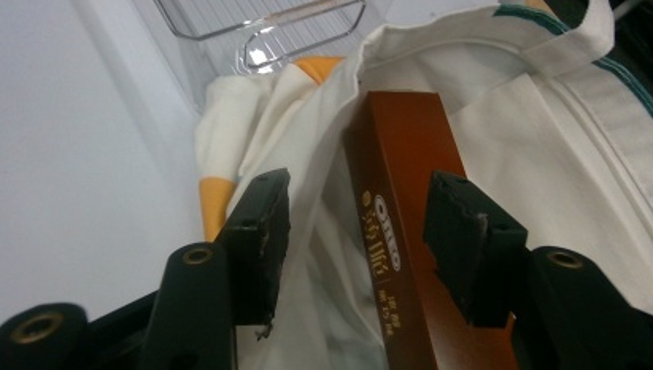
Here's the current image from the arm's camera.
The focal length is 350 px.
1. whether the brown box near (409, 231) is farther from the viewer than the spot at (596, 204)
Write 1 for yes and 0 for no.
0
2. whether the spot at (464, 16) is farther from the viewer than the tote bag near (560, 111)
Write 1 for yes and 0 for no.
0
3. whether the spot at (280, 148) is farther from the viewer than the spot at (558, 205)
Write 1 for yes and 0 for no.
0
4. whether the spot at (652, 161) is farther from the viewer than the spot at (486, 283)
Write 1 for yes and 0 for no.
1
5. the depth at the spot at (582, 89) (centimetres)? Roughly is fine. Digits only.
19
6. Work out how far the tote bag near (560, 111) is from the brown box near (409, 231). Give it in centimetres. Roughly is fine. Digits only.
12
